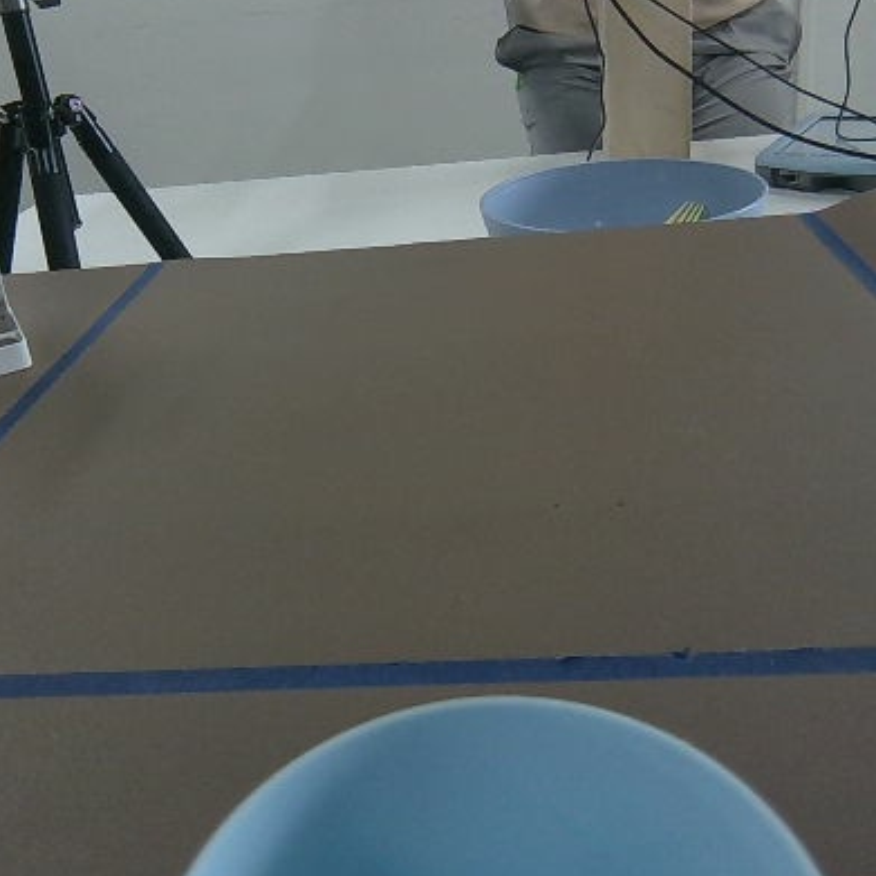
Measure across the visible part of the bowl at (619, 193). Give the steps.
True size ≈ 19.9 cm
Opposite edges: (481, 203), (768, 183)
Apparent size = √((768 − 481)² + (203 − 183)²) = 288 px
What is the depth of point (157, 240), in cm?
88.9
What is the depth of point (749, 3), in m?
1.463
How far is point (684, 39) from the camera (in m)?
1.143
